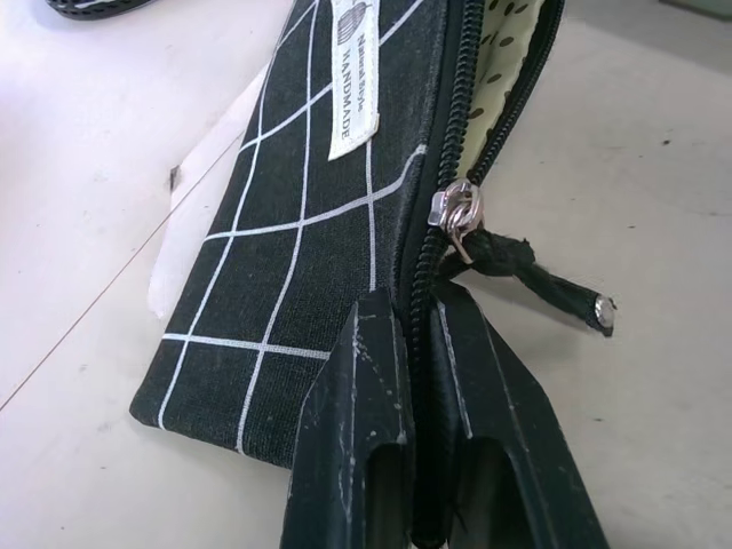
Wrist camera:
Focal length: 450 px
Is the spot at pixel (95, 135) nearer to the camera than the spot at pixel (84, 477), or the other way round? The spot at pixel (84, 477).
Distance from camera to the spot at pixel (439, 165): does it exceed 3.8 centimeters? Write 1 for yes and 0 for no. 1
Could you estimate how far the spot at pixel (628, 506) is from the camera? 9.1 centimeters.
Guess how far the spot at pixel (229, 447) is from the lens. 12.3 centimeters.
Report the depth difference of the spot at pixel (176, 332) with respect to the spot at pixel (569, 405). 5.6 centimeters.
What is the true 3D distance from the spot at pixel (176, 332) to the spot at pixel (439, 165)? 11.6 centimeters.
